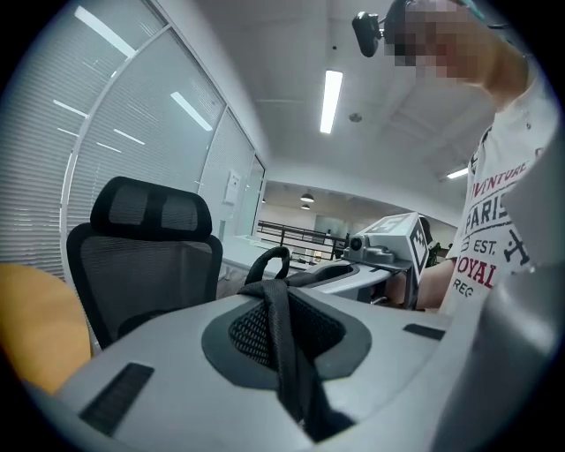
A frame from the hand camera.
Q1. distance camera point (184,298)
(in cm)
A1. Point (184,298) has a depth from the camera of 37.9 cm.

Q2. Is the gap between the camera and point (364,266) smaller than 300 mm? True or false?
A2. true

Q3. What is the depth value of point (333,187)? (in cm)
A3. From the lens, point (333,187) is about 310.5 cm away.

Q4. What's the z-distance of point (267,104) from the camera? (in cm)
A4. Looking through the camera, point (267,104) is about 199.0 cm away.

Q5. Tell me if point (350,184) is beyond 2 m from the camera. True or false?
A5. true

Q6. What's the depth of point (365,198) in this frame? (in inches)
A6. The distance from the camera to point (365,198) is 117.6 in.

